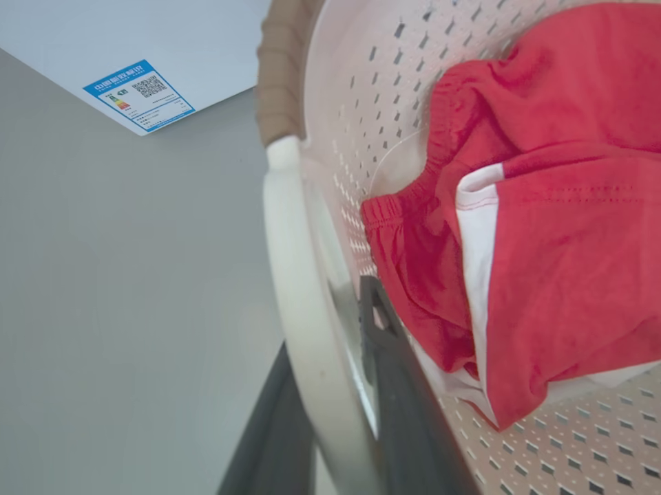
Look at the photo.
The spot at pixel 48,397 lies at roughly 17.0 inches from the camera.
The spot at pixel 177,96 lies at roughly 15.0 inches from the camera.
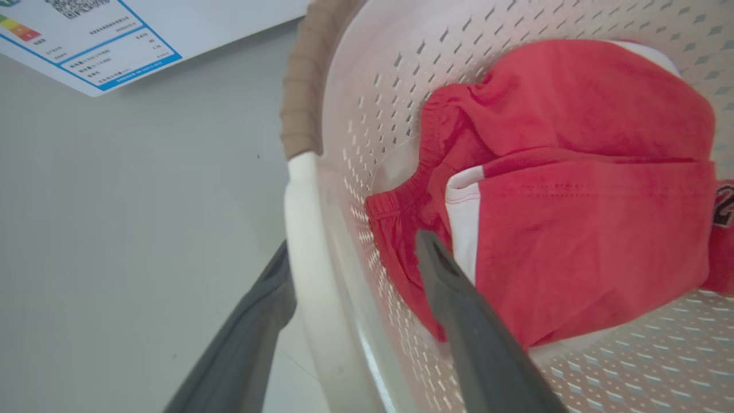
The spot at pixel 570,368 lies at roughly 6.6 inches from the camera.
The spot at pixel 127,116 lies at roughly 9.5 inches from the camera.
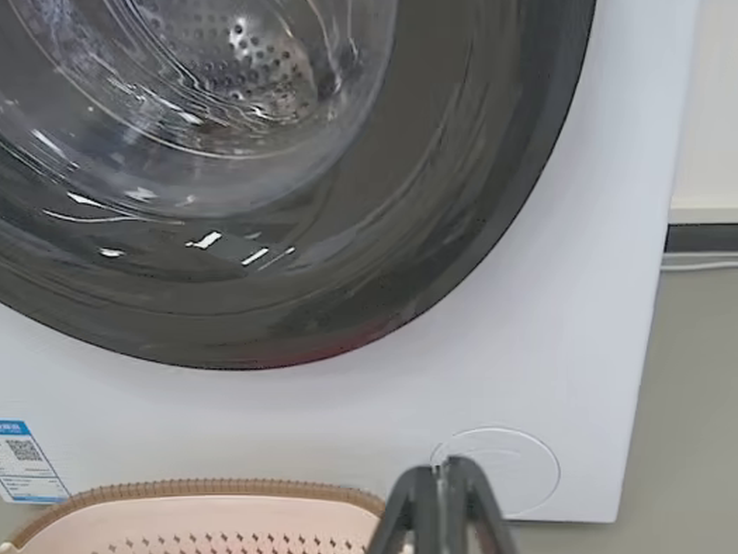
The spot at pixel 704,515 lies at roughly 21.3 inches from the camera.
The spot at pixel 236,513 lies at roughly 19.7 inches from the camera.
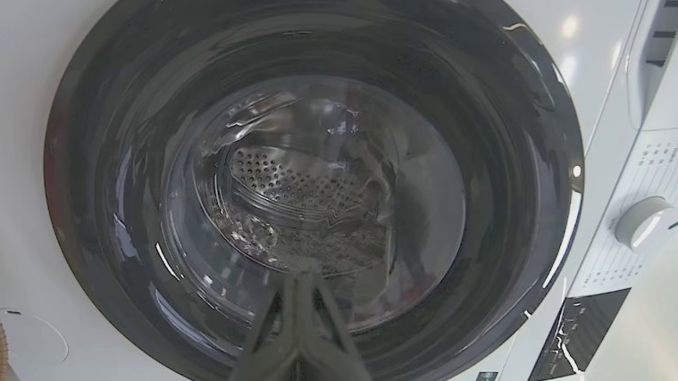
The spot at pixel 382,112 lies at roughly 14.8 inches from the camera.
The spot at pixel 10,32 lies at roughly 13.0 inches from the camera.
